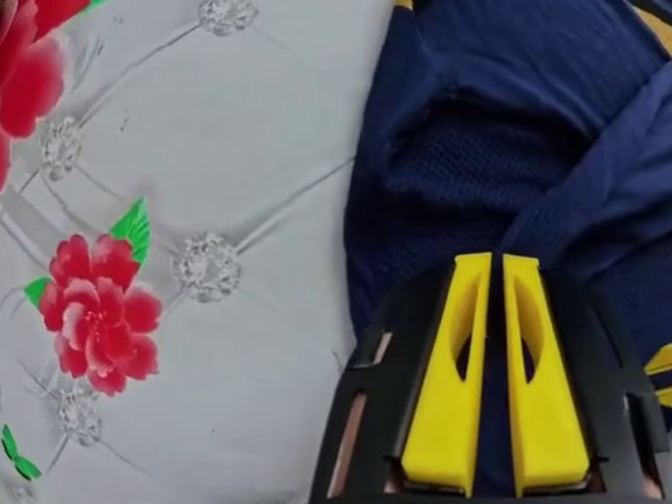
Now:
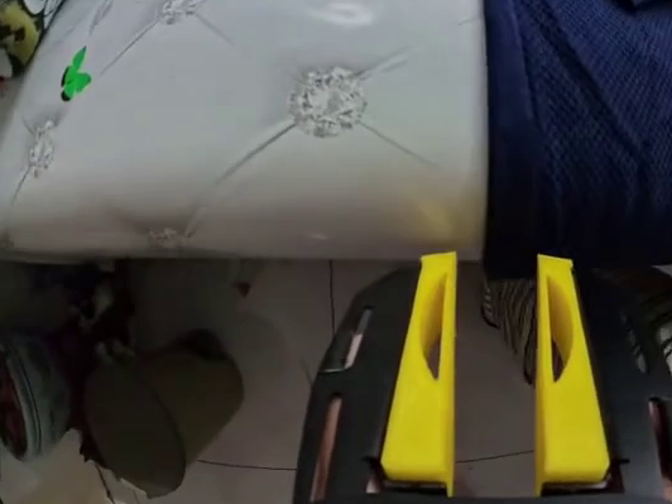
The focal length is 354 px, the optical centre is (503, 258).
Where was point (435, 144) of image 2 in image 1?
out of view
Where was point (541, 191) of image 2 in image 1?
out of view
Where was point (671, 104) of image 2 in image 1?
hidden
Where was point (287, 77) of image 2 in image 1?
out of view
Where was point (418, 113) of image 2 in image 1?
out of view
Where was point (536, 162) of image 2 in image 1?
out of view
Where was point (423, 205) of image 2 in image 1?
out of view
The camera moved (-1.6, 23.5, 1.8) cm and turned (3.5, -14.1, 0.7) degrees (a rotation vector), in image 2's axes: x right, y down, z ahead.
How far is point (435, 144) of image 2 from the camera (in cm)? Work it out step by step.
In image 1: out of view, so can't triangulate
Depth by eye ≈ 15.9 cm
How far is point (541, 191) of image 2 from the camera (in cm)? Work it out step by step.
In image 1: out of view, so can't triangulate
Depth by eye ≈ 17.9 cm
